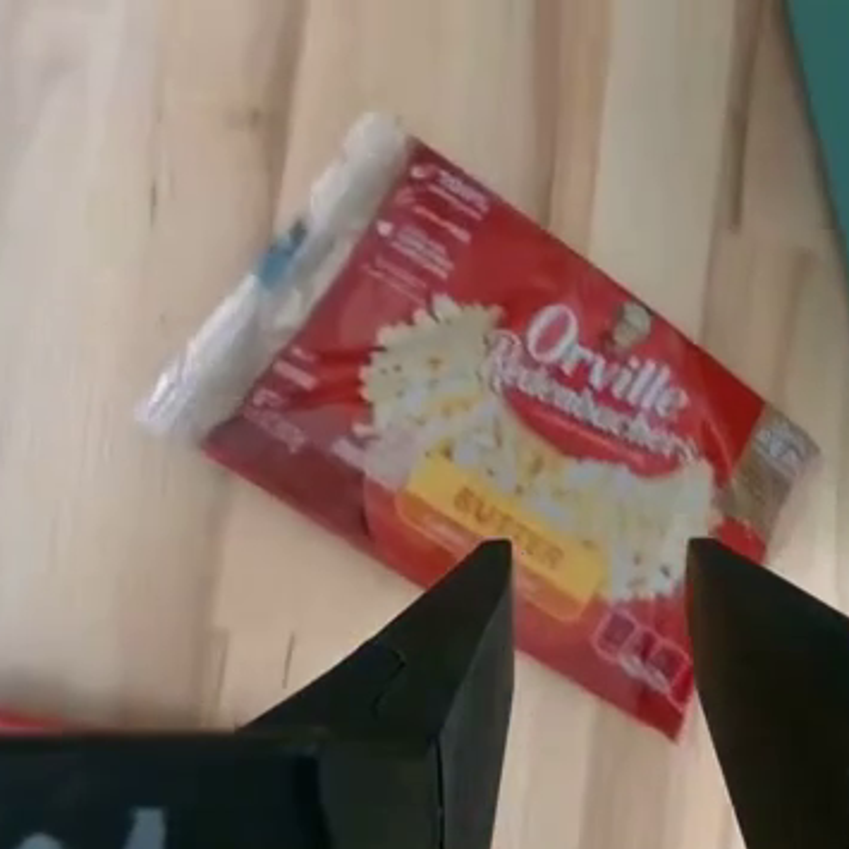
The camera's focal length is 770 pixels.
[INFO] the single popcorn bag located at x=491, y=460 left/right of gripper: left
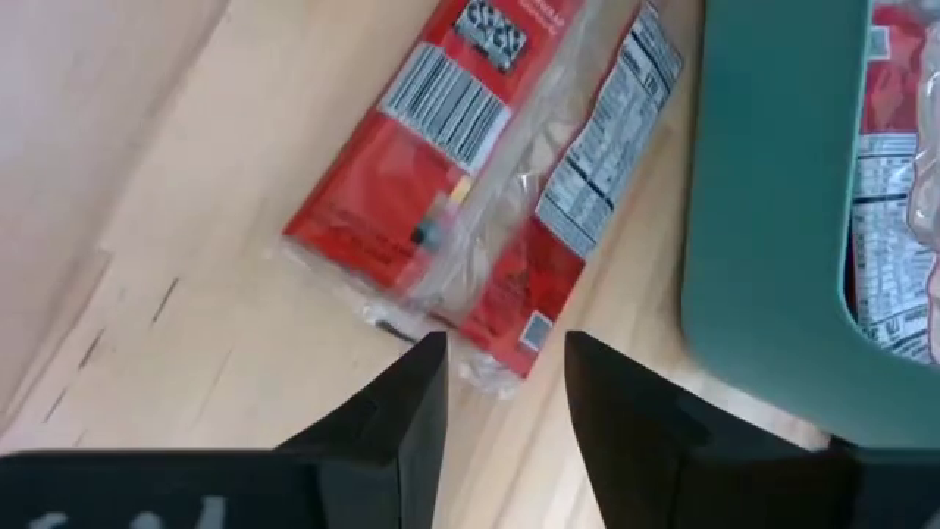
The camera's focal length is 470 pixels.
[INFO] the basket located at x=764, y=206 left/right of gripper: right
